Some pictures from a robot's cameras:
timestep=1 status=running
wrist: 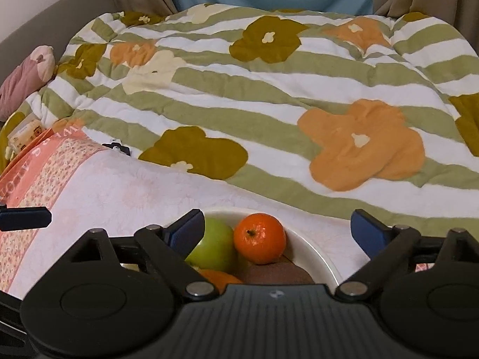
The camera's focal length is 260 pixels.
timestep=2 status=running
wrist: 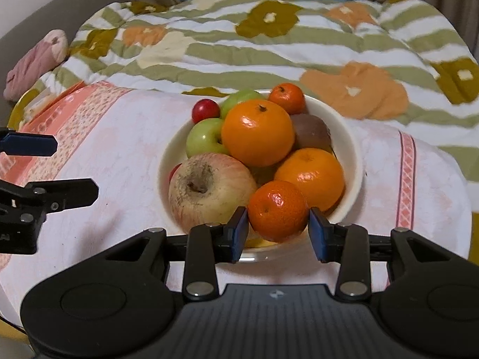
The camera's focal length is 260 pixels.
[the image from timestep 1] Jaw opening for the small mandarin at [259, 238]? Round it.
0.04 m
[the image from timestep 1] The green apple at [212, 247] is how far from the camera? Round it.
0.18 m
